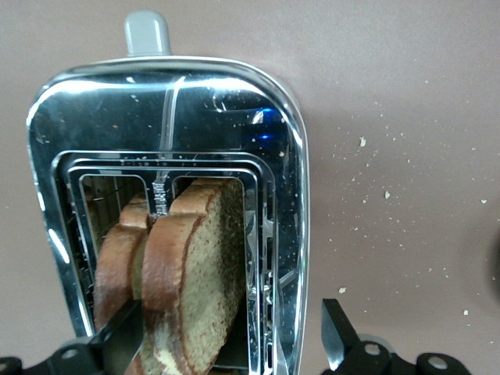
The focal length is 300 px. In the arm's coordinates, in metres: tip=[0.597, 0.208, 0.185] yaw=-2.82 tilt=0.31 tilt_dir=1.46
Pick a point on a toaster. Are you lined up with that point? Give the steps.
Toaster: pixel (150, 121)
Spot straight below the gripper: (241, 276)
Offset right in the image ~ -0.036 m
Offset up in the image ~ 0.097 m
Image right, in the arm's axes = (cos(yaw), sin(yaw)) = (cos(-2.82), sin(-2.82)) = (-0.949, -0.316)
Image up, in the arm's axes = (-sin(yaw), cos(yaw)) = (0.316, -0.949)
Move = offset right * image right + offset up * image up = -0.036 * (-0.949, -0.316) + 0.097 * (0.316, -0.949) = (0.065, -0.081) m
Goal = tip + move = (0.597, 0.208) + (0.065, -0.081) = (0.662, 0.127) m
Length of the move = sqrt(0.065**2 + (-0.081)**2) = 0.104 m
Lined up (within 0.02 m)? 0.104 >= 0.02, so no
